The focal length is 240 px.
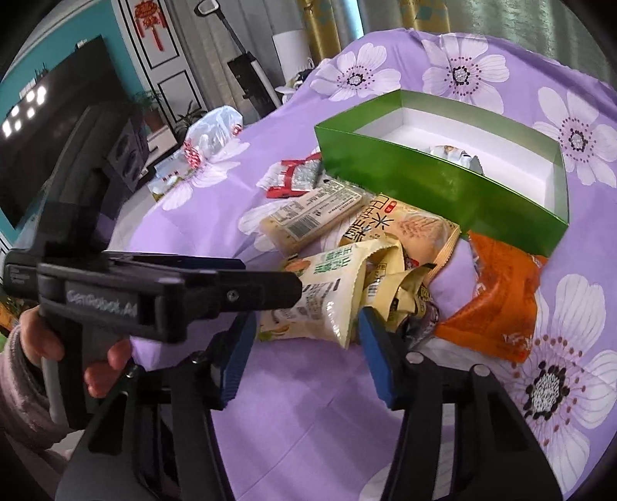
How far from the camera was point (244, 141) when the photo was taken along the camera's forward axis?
0.431 m

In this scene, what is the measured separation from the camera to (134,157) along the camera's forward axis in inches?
4.34

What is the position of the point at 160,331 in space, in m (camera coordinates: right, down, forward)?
(-0.041, 0.022, 0.053)

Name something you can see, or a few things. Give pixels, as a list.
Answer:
- clear plastic bag (215,127)

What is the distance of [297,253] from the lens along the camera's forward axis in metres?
0.219

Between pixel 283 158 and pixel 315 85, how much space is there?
325 mm

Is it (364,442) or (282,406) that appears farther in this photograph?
(282,406)

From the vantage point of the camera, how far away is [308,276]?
16.3cm

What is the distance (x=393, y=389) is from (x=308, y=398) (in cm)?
9.3

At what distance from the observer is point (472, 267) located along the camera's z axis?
16.6 centimetres

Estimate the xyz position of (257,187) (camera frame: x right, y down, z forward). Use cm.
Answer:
(-7.1, -8.7, 30.8)

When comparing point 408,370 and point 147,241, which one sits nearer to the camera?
point 408,370

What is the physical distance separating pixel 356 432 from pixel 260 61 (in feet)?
5.772

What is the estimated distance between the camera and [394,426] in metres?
0.109

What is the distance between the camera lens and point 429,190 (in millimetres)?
185

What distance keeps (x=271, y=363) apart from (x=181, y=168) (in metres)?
0.885

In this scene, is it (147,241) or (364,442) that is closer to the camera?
(364,442)

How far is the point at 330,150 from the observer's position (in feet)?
0.835
